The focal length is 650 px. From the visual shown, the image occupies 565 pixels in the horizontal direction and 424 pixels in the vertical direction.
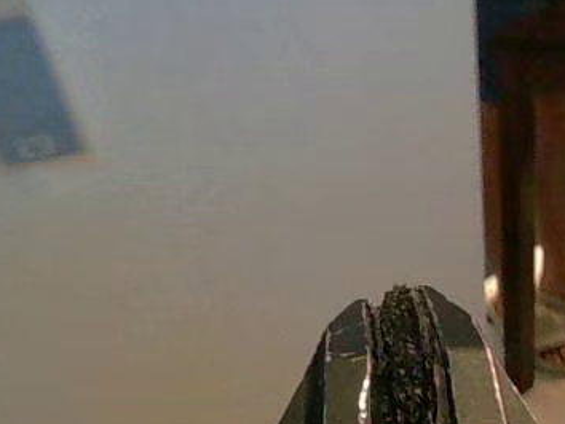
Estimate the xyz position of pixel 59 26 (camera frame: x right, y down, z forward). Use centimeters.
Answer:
(-13.5, -11.3, 40.8)

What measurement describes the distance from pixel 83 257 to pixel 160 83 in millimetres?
131

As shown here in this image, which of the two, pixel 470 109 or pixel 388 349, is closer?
pixel 388 349

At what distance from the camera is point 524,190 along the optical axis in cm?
95.2

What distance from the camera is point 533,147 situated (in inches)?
36.42

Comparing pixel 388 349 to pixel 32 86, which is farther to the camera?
pixel 32 86

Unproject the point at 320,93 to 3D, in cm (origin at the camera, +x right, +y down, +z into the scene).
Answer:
(3.0, -9.4, 52.0)

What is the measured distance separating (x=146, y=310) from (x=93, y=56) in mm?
188

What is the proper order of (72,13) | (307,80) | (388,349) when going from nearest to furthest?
(388,349) < (72,13) < (307,80)

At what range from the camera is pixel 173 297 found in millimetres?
503

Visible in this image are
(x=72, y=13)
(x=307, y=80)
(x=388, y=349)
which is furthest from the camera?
(x=307, y=80)

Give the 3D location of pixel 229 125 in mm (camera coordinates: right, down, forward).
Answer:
(-39, -64, 486)

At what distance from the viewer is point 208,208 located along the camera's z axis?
497 millimetres

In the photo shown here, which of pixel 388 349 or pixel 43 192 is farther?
pixel 43 192

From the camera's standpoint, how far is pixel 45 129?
1.382 ft

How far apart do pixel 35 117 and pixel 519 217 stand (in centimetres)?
75.9

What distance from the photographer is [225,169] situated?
0.50 m

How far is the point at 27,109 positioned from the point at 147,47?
0.282 feet

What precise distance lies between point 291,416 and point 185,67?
15.82 inches

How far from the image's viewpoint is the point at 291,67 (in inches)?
19.68

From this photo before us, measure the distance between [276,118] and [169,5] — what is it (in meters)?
0.12

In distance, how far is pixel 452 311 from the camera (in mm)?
90

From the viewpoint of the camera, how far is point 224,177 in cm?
49.7
